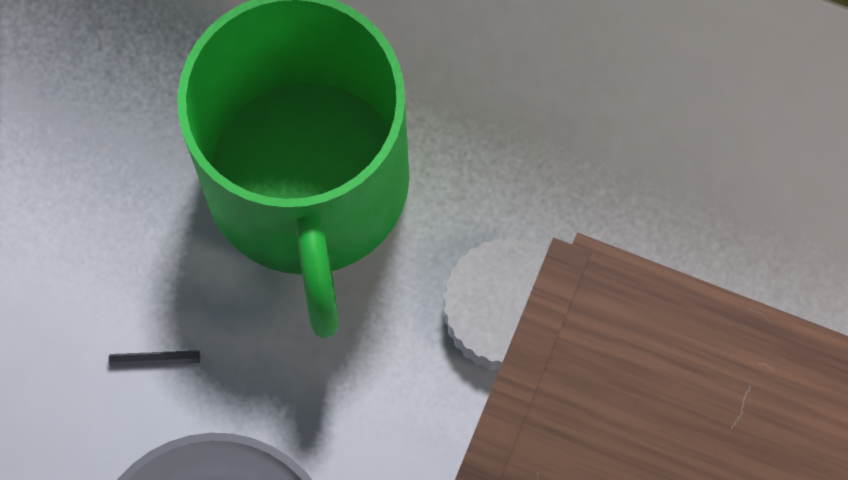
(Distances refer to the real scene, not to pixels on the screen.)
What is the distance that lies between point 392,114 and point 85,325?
0.471 ft

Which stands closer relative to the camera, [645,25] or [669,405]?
[669,405]

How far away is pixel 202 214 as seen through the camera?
2.847ft

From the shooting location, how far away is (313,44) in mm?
837

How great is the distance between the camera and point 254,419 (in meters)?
0.84

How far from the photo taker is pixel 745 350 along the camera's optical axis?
53.7 cm

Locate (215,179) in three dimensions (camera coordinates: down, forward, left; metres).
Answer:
(-0.021, 0.777, 0.073)

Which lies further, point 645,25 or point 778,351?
point 645,25

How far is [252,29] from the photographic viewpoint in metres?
0.81

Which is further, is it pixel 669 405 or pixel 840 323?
pixel 840 323

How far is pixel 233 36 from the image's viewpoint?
80.9 centimetres

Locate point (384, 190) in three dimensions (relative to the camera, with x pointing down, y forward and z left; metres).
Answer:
(-0.018, 0.810, 0.014)

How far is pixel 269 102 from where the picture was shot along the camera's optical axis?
2.874ft

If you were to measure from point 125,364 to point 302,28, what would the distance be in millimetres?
146

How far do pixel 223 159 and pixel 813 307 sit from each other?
0.24 meters

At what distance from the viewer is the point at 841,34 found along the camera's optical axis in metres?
0.89

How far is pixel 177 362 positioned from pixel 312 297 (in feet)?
0.29
